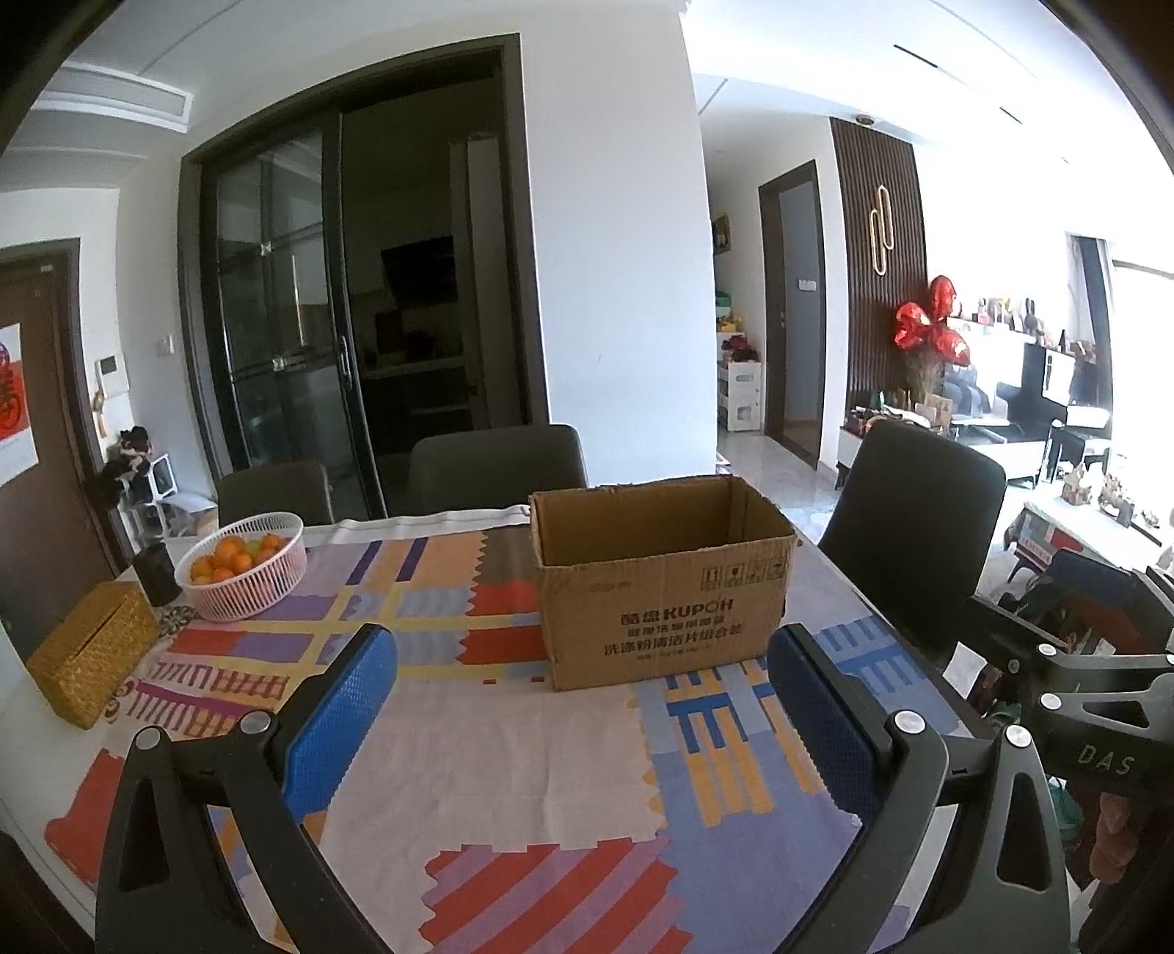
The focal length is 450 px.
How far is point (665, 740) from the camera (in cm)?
34.5
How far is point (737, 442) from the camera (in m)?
3.424
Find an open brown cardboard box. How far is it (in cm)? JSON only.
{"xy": [660, 579], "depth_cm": 35.7}
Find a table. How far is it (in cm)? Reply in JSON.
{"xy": [526, 759], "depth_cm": 33.7}
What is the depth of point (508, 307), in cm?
147.7
